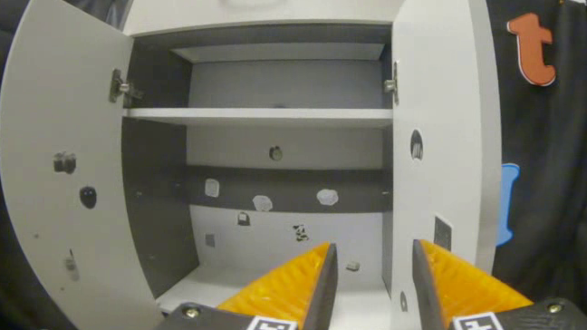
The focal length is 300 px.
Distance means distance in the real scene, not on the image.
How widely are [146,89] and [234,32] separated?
243 millimetres

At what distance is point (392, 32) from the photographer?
37.5cm

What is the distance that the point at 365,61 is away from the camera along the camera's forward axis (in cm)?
65.7

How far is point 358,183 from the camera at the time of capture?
708mm

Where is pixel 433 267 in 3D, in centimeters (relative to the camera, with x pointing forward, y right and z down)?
(11.2, 5.8, 5.4)

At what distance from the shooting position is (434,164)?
0.746ft

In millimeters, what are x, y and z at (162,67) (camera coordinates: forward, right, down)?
(589, -312, -229)

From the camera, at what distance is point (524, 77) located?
0.638 meters

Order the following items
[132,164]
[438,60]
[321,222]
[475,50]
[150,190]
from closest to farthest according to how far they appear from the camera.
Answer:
[475,50]
[438,60]
[132,164]
[150,190]
[321,222]

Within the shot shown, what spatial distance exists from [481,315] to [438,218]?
167 mm

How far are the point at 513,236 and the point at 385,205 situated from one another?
0.519 metres

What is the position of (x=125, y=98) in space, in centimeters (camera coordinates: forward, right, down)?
(48.2, -33.0, -12.3)

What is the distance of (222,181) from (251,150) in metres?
0.124

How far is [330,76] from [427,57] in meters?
0.462

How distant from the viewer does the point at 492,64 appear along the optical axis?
0.139 m

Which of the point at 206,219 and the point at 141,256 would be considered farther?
the point at 206,219

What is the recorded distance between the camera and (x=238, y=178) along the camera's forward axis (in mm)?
757

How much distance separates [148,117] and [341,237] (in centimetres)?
54.4

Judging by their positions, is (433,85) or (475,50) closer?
(475,50)

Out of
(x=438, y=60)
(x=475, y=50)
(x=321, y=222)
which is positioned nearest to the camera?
(x=475, y=50)

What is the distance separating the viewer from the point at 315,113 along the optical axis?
432mm

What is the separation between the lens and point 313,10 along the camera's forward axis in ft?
1.323

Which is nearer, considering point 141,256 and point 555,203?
point 141,256
